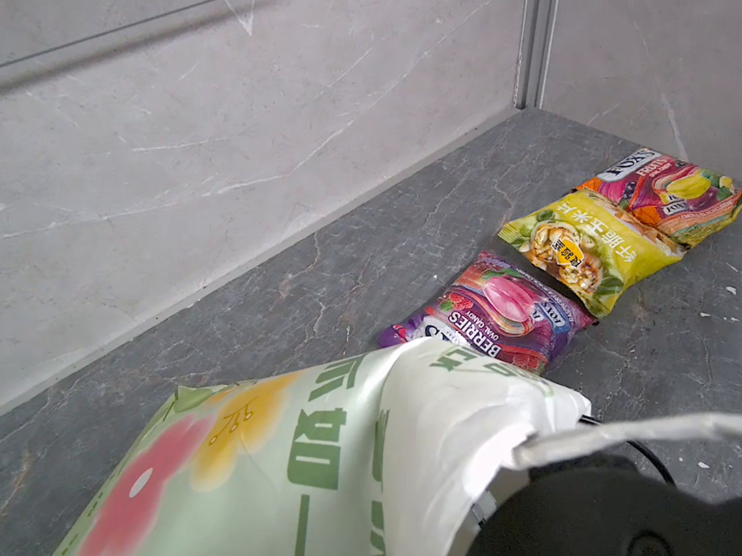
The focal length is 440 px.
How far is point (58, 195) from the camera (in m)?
0.380
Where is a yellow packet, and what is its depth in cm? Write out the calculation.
Location: (581, 237)
Edge pixels: (560, 280), (619, 209)
Apparent size = sqrt((619 - 560)^2 + (280 - 209)^2) = 92 px
Physical size ≈ 9.4 cm
Depth = focal length * physical size / apparent size = 440 * 9.4 / 92 = 45.0 cm
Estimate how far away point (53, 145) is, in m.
0.361
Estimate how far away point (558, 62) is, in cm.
68.7
